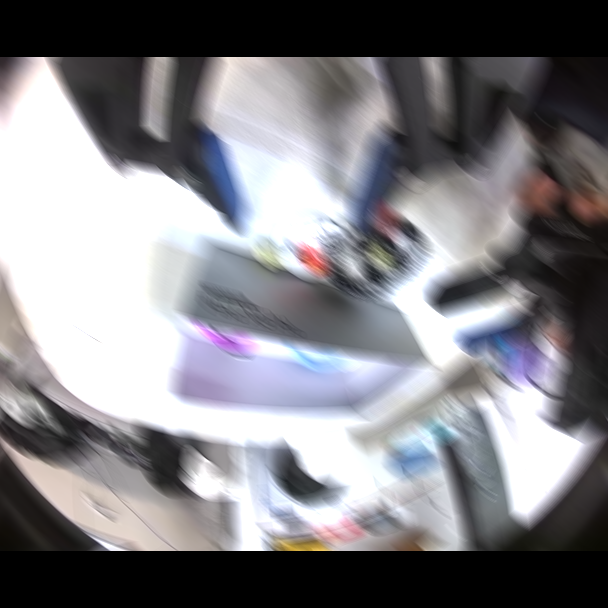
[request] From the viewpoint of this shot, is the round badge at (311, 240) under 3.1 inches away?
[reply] No
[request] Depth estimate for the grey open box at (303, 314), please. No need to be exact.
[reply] 5 inches
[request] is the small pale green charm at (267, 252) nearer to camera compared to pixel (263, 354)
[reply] Yes
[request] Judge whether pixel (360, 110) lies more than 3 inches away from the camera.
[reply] Yes
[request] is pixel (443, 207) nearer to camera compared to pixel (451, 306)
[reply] No
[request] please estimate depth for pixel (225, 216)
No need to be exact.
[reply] 4 inches
